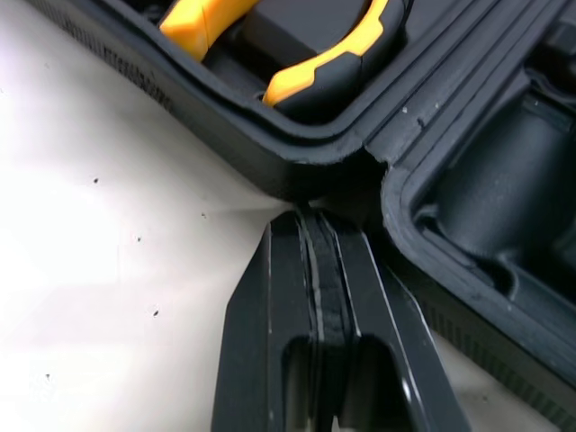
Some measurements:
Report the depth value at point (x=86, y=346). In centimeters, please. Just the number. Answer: 8.6
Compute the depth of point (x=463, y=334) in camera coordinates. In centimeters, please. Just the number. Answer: 7.2
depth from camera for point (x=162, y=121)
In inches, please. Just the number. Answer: 4.3
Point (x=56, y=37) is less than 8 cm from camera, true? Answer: No
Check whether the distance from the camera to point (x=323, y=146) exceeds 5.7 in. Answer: No
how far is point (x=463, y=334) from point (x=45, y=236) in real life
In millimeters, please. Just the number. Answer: 106
